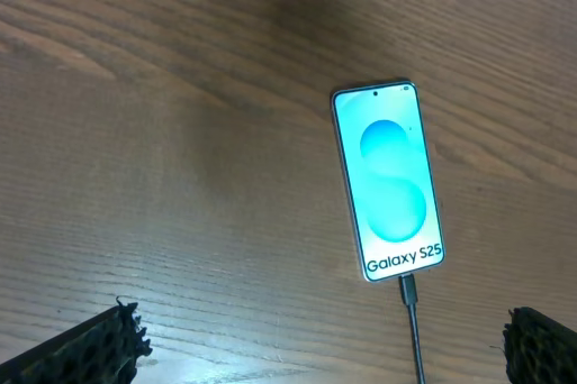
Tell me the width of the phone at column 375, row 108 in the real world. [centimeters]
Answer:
7 centimeters
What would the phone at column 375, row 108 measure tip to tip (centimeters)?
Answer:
15 centimeters
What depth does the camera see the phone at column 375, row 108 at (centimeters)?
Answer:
27 centimeters
